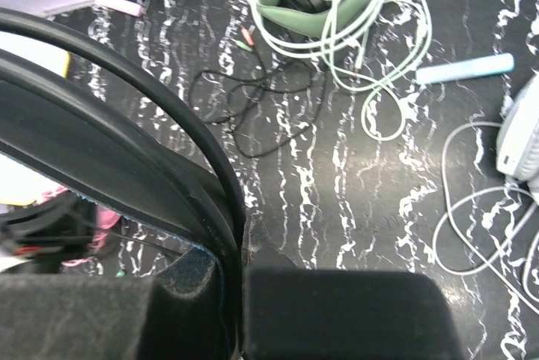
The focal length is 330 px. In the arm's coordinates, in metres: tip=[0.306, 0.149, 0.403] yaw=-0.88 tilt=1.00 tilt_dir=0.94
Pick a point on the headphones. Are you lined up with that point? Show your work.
Headphones: at (534, 127)
Where the gripper would land if it went straight down: (238, 221)
Offset right in the picture ~ 0.230 m
Offset up in the picture ~ 0.094 m
Picture right, in the arm's axes = (cos(yaw), sin(yaw)) = (cos(-0.88), sin(-0.88)) = (0.637, -0.771)
Picture up, in the arm's axes = (-sin(yaw), cos(yaw)) = (0.771, 0.637)
Move = offset right * picture right + offset up * picture up = 0.230 * (0.637, -0.771) + 0.094 * (0.771, 0.637) = (0.219, -0.117) m
Target = tip + move = (0.306, 0.149) + (0.219, -0.117) = (0.525, 0.032) m
Length of the move = sqrt(0.219**2 + (-0.117)**2) = 0.248 m
Lined up (within 0.02 m)? 0.248 >= 0.02, so no
